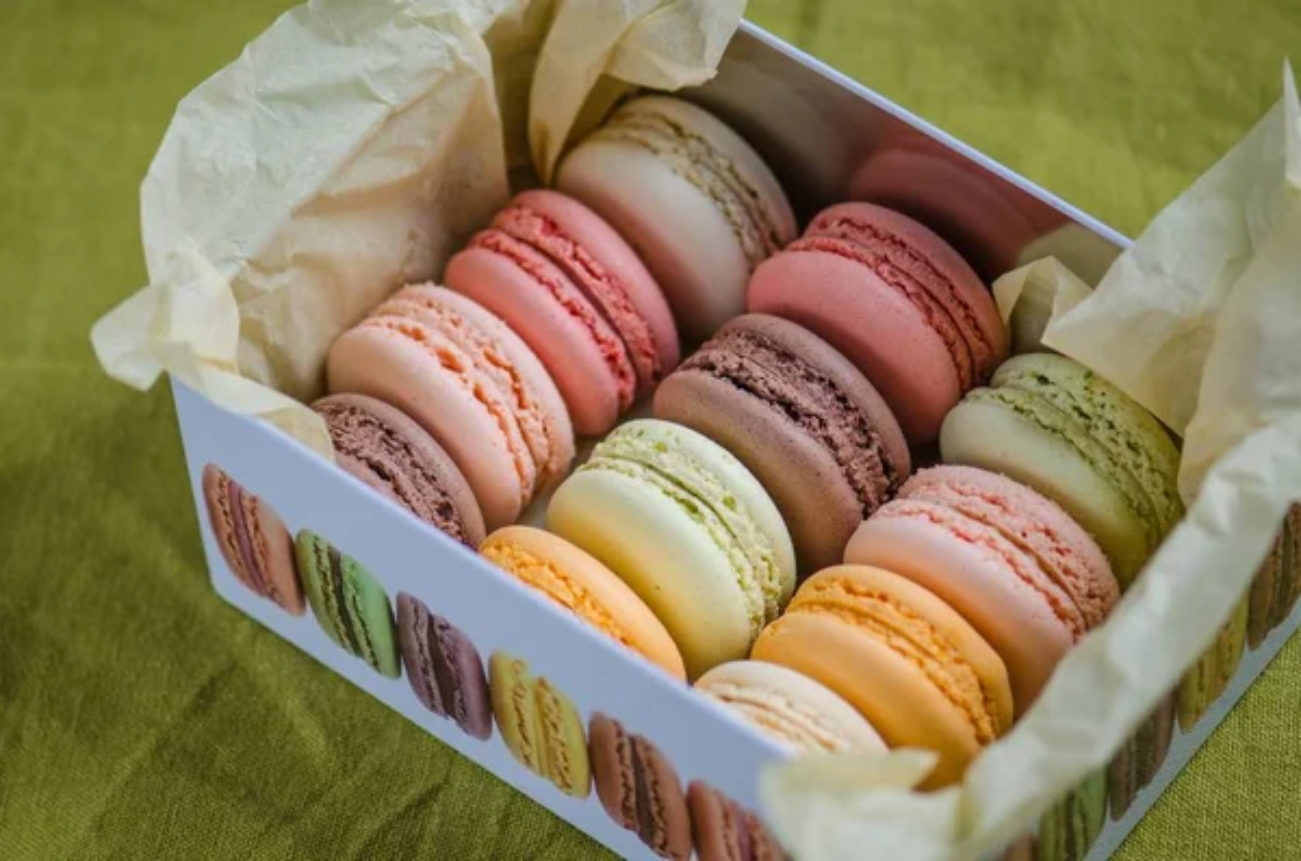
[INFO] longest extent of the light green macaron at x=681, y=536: 4.3 cm
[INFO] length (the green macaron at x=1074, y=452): 4.3 cm
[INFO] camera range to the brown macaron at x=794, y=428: 54.1 cm
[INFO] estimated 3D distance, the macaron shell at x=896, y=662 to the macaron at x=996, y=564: 2.8 cm
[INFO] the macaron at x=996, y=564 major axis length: 4.0 cm
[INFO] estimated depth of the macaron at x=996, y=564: 51.5 cm
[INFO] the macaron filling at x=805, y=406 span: 4.2 cm
